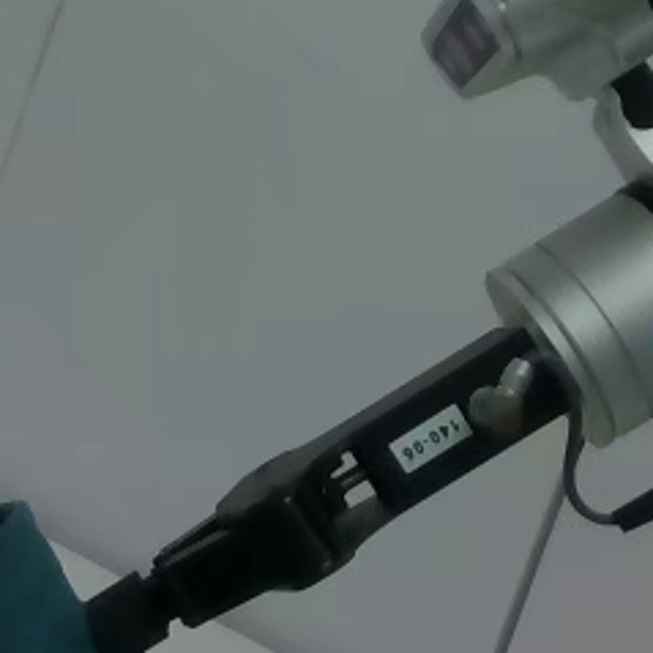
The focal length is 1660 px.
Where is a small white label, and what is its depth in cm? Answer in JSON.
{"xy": [446, 427], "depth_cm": 48.0}
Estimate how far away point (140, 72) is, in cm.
100.8
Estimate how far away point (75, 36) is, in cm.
103.1
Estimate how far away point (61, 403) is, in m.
1.005
